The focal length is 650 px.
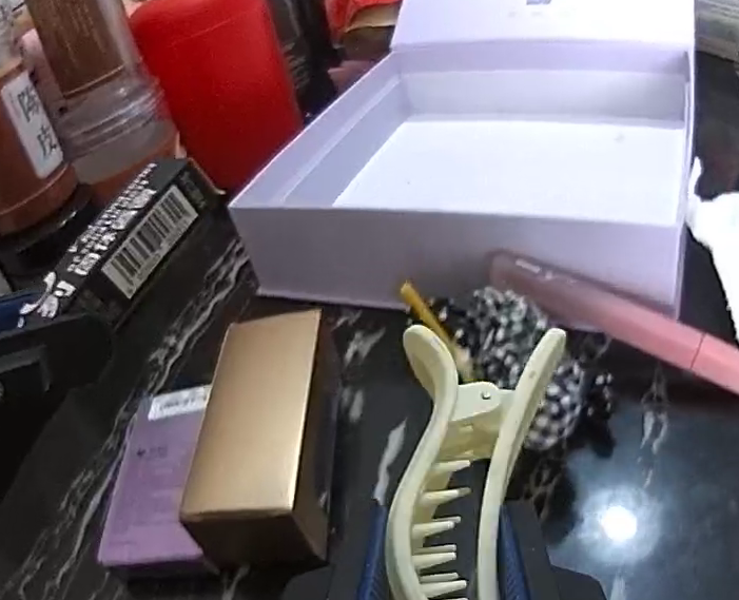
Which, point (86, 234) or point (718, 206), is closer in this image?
point (86, 234)

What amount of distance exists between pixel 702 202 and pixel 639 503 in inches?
7.66

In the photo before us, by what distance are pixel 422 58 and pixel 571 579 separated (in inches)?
16.84

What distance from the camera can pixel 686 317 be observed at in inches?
10.50

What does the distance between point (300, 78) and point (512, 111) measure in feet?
0.62

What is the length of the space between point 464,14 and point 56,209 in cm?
30.9

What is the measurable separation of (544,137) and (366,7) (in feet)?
0.63

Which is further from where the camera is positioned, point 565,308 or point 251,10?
point 251,10

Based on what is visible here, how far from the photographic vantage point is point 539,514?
21.5 centimetres

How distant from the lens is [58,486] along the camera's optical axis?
0.28m

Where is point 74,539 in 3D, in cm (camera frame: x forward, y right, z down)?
(25.7, -13.6, 10.4)

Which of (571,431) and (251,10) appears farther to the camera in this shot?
(251,10)

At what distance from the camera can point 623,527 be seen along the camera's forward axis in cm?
20.0

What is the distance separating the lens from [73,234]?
13.29 inches

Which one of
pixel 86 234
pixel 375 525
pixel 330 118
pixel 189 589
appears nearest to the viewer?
pixel 375 525

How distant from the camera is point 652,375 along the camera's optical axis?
247 mm

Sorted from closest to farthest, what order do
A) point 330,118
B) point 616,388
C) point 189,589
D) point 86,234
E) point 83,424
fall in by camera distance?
point 86,234
point 189,589
point 616,388
point 83,424
point 330,118

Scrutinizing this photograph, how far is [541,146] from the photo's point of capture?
40.6 cm

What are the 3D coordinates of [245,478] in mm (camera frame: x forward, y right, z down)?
(212, -43, 60)

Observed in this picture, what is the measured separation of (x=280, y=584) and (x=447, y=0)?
0.41m

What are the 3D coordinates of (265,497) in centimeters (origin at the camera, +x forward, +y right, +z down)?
(20.4, -3.5, 6.4)

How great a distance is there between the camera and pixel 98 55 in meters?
0.35

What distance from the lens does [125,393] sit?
32.5 centimetres
